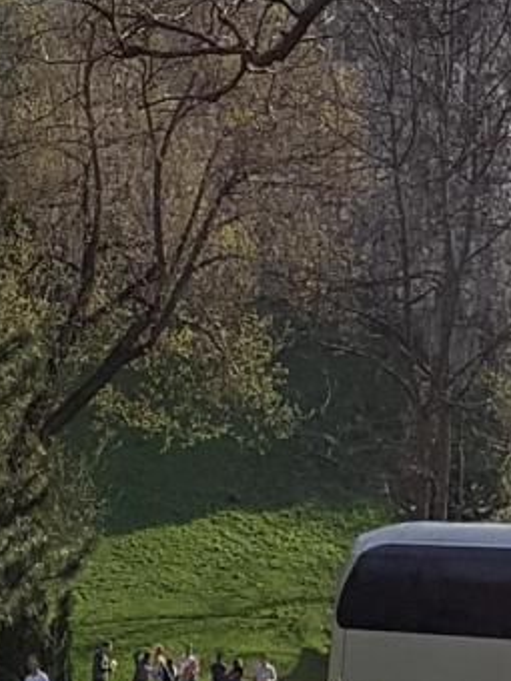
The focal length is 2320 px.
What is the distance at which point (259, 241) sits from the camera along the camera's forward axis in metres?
47.5

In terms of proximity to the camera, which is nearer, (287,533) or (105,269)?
(105,269)

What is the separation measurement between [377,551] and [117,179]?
11.5 m

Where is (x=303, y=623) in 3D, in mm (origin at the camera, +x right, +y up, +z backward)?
(1190, -6949, -57623)

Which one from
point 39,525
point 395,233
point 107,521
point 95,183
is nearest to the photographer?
point 39,525

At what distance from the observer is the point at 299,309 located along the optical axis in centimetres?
4330

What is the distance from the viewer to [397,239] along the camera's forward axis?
49381 millimetres

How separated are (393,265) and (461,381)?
1359 centimetres

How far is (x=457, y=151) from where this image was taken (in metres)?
42.1

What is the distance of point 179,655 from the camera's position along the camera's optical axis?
53.8 meters

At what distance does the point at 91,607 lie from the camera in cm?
5755

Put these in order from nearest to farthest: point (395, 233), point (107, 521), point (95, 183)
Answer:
1. point (95, 183)
2. point (395, 233)
3. point (107, 521)

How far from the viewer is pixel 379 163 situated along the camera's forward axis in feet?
128

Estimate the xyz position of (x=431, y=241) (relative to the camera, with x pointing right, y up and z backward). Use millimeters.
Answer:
(3980, 2235, -52379)

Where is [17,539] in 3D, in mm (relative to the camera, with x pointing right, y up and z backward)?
(-2823, -2356, -27903)

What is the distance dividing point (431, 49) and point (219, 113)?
215 inches

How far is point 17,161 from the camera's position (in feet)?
125

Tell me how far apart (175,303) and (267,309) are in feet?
103

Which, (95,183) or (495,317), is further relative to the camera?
(495,317)

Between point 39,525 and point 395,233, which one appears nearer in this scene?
point 39,525

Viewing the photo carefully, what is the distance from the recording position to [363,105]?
131ft

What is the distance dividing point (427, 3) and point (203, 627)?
45844 mm

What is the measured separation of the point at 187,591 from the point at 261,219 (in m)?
18.4
